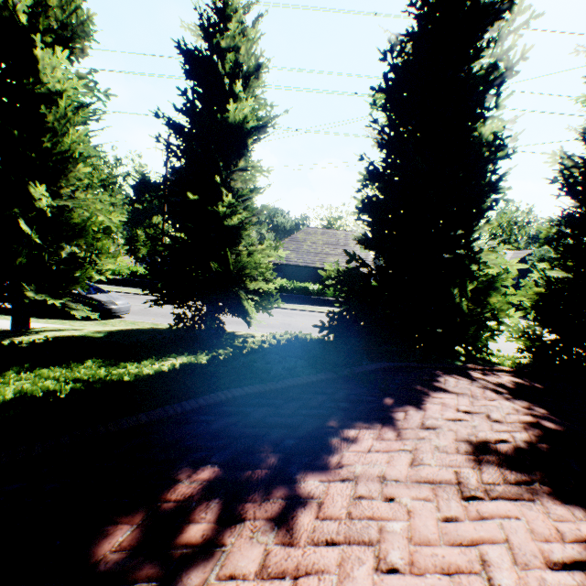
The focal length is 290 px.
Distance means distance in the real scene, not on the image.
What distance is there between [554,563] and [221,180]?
8.02 metres

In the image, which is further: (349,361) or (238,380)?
(349,361)

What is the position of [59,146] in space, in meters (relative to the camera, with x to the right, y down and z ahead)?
(-6.30, -3.96, 7.89)

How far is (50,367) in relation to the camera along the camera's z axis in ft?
15.3

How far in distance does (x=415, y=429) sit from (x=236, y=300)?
5.41 meters

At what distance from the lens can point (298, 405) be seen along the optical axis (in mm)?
3363

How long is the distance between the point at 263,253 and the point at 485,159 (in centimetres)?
568

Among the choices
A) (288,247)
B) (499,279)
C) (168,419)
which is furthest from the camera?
(288,247)

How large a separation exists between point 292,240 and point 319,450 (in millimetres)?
29284

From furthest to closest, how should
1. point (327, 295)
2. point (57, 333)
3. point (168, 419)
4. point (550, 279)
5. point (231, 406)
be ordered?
point (327, 295), point (550, 279), point (57, 333), point (231, 406), point (168, 419)

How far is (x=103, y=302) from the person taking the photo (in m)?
13.0

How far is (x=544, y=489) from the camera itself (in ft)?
7.71

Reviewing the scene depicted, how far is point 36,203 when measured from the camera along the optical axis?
7859 mm

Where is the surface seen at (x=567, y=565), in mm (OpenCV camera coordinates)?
(1597, 1586, 1706)

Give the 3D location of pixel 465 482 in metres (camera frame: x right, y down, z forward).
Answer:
(1.37, 1.51, 2.33)

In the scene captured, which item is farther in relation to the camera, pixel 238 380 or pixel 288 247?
pixel 288 247

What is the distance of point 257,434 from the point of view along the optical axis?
8.88 feet

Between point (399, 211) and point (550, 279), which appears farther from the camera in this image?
point (550, 279)

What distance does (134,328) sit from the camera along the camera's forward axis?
28.3 ft

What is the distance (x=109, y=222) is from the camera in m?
8.87

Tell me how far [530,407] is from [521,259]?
231 ft

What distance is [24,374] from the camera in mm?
4320

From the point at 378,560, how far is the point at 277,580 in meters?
0.57
